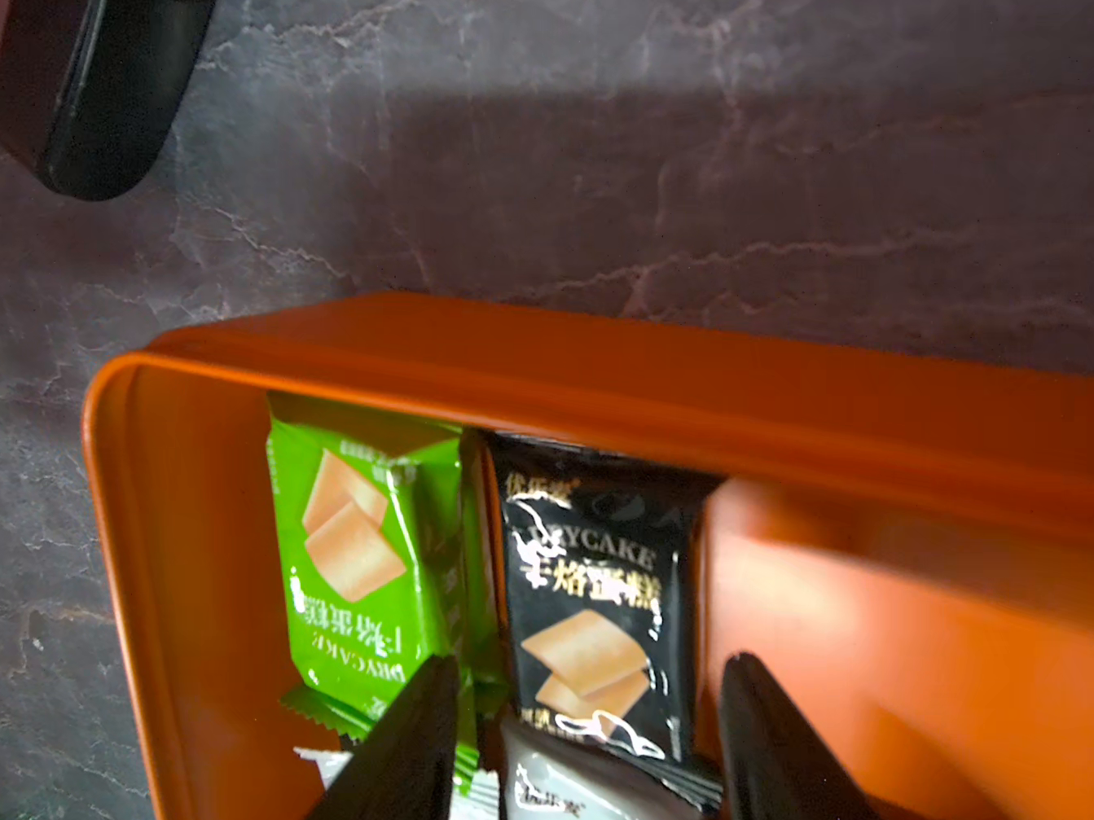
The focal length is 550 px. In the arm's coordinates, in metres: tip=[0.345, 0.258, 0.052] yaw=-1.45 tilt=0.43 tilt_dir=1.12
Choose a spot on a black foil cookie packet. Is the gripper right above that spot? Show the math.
Black foil cookie packet: pixel (594, 570)
Spot straight below the gripper: (621, 619)
Offset right in the image ~ -0.006 m
Offset up in the image ~ 0.010 m
Image right, in the arm's axes = (cos(yaw), sin(yaw)) = (cos(-1.45), sin(-1.45)) = (0.121, -0.993)
Image up, in the arm's axes = (-sin(yaw), cos(yaw)) = (0.993, 0.121)
Move = offset right * image right + offset up * image up = -0.006 * (0.121, -0.993) + 0.010 * (0.993, 0.121) = (0.009, 0.007) m
Goal = tip + move = (0.345, 0.258) + (0.009, 0.007) = (0.354, 0.265) m
Length of the move = sqrt(0.009**2 + 0.007**2) = 0.011 m
Lined up (within 0.02 m)? 0.011 < 0.02, so yes
